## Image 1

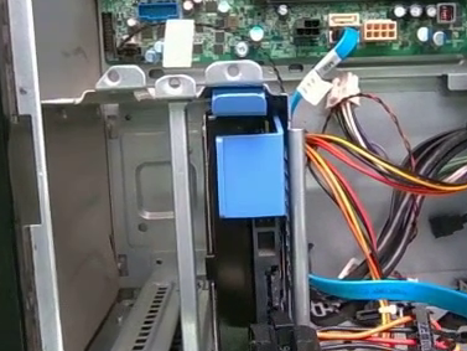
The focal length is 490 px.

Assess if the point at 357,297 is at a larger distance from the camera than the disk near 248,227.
yes

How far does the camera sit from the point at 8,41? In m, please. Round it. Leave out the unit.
0.14

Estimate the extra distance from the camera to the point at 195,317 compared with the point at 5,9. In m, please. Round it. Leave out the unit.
0.03

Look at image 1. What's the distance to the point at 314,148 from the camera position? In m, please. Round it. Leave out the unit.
0.26

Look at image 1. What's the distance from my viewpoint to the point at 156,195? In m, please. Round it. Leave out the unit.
0.31

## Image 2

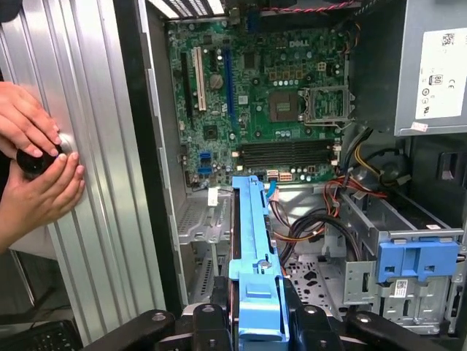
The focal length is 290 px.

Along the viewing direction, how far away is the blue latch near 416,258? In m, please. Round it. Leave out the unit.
0.32

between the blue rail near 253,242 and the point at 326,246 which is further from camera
point at 326,246

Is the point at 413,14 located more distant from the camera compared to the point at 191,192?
no

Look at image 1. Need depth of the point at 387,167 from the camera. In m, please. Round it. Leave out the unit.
0.23

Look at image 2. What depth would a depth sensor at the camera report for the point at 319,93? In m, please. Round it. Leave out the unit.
0.41

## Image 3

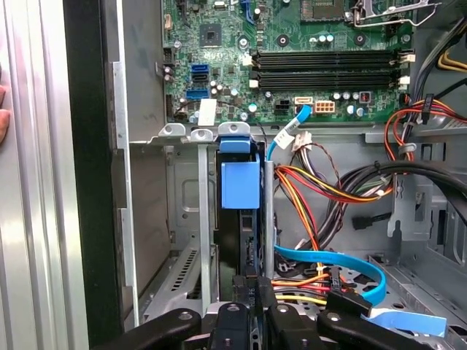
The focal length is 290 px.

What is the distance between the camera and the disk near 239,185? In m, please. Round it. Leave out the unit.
0.16

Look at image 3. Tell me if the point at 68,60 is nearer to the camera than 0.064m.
no

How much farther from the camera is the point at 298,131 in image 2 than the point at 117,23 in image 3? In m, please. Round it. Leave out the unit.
0.29

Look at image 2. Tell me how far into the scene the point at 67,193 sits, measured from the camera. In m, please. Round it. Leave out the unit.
0.47

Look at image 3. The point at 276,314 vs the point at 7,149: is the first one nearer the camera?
yes

